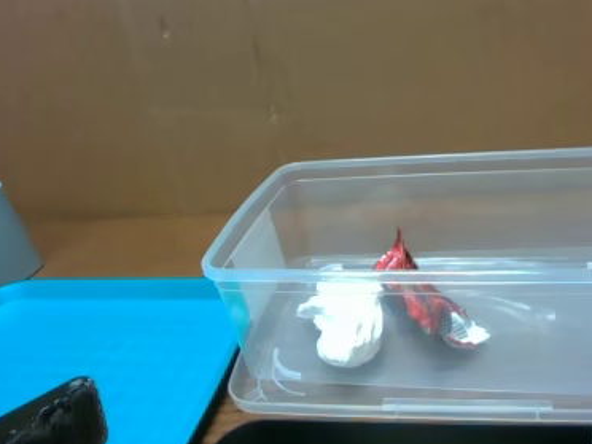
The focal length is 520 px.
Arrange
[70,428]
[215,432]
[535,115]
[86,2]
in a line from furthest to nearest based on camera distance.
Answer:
[86,2], [535,115], [215,432], [70,428]

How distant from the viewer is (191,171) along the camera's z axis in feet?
2.176

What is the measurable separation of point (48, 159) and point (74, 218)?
0.087 metres

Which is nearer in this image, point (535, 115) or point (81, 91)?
point (535, 115)

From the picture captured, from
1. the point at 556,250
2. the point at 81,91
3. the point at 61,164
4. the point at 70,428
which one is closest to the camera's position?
the point at 70,428

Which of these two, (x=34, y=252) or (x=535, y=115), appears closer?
(x=535, y=115)

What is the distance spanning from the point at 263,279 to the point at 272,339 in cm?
6.3

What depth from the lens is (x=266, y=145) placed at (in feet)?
2.058

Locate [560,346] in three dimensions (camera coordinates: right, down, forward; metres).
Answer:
(0.160, 0.075, 0.296)

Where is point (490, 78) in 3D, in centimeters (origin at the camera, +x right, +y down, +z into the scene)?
(21.1, -15.5, 53.8)

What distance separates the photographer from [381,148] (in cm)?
59.9

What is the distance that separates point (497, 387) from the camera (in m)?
0.321

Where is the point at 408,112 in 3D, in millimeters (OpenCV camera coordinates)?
(128, -124, 573)

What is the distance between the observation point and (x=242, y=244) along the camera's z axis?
0.382m

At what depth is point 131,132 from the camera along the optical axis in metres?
0.656

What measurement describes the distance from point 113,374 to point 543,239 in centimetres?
37.3

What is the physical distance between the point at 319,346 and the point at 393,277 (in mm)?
87

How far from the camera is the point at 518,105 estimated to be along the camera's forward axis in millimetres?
545

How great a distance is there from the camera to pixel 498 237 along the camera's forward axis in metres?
0.446

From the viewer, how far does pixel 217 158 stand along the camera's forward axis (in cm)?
64.8

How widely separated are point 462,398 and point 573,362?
72 mm

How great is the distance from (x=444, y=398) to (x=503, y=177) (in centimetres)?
19.5

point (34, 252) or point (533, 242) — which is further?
point (34, 252)
